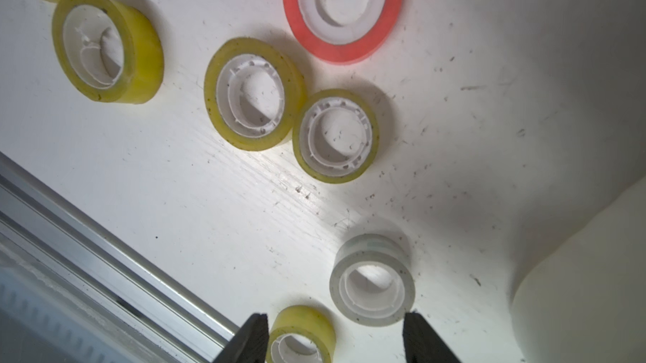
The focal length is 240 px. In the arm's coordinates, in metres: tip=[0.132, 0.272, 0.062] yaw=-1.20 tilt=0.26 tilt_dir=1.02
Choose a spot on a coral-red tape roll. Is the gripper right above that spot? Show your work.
Coral-red tape roll: at (344, 13)
Spot straight below the gripper: (344, 270)
Gap right in the image ≈ -0.004 m
Gap up in the image ≈ 0.120 m
Image right, in the arm's axes = (cos(yaw), sin(yaw)) = (cos(-1.20), sin(-1.20)) = (0.362, -0.932)
Image up, in the arm's axes = (-sin(yaw), cos(yaw)) = (0.932, 0.362)
Move = gap right · image right + gap up · image up = -0.004 · (0.362, -0.932) + 0.120 · (0.932, 0.362) = (0.110, 0.047) m
New position = tip + move = (0.132, 0.272) + (0.110, 0.047) = (0.242, 0.319) m
Distance to move = √(0.110² + 0.047²) = 0.120 m
Lined up (within 0.02 m)? 0.120 ≥ 0.02, so no
